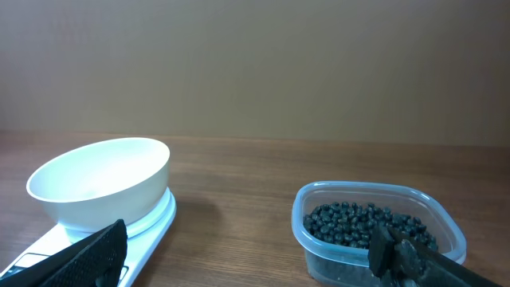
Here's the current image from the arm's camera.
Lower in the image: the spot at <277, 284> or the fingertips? The spot at <277, 284>.
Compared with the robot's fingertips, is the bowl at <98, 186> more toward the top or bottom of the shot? Top.
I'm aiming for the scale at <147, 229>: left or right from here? Left.
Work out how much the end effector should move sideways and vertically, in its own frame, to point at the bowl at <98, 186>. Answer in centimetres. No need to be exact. Left 24 centimetres; down 15 centimetres.
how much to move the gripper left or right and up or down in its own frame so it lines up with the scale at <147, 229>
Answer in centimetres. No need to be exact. Left 14 centimetres; down 17 centimetres.
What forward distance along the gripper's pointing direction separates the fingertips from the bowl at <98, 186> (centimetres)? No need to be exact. 26 centimetres.
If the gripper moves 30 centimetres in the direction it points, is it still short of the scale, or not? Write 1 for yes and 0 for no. 0
